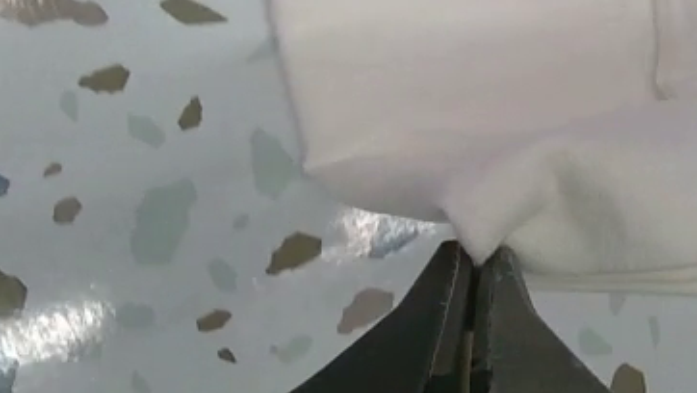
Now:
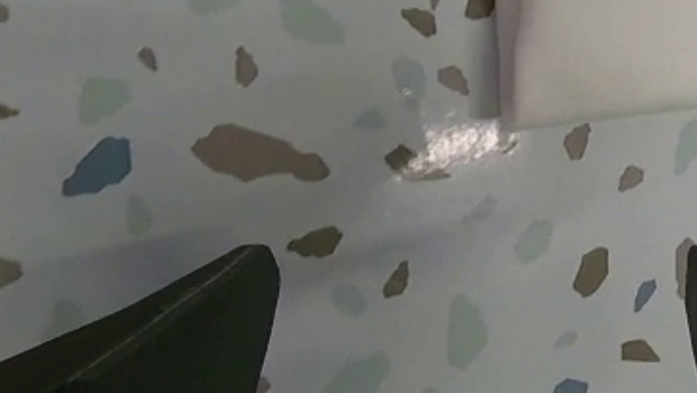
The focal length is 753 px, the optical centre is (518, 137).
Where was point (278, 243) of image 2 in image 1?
[69, 80]
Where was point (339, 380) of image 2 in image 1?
[149, 203]
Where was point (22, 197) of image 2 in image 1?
out of view
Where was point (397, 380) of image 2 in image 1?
[207, 206]
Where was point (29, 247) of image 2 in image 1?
out of view
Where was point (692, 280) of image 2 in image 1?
on the gripper
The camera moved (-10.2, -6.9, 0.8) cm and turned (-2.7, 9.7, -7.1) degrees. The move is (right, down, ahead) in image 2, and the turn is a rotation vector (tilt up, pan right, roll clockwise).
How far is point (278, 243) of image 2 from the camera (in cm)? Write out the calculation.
Same point in image 1: (69, 80)
Lens distortion: small
Without the rotation = (69, 80) rotated by (2.7, -9.7, 7.1) degrees = (-114, -37)
Parallax in x = -114 − 278 = -392 px
Pixels from centre = -114 − 518 = -632 px
Depth = (focal length × move right − pixels from centre × move ahead) / parallax = (753 × (-10.2) − (-632) × 0.8) / (-392) = (-7680.6 − (-505.6)) / (-392) = -7175 / (-392) = 18.3 cm
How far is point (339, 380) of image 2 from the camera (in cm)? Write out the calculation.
Same point in image 1: (149, 203)
Lens distortion: small
Without the rotation = (149, 203) rotated by (2.7, -9.7, 7.1) degrees = (-28, 113)
Parallax in x = -28 − 339 = -367 px
Pixels from centre = -28 − 518 = -546 px
Depth = (focal length × move right − pixels from centre × move ahead) / parallax = (753 × (-10.2) − (-546) × 0.8) / (-367) = (-7680.6 − (-436.8)) / (-367) = -7243.8 / (-367) = 19.7 cm
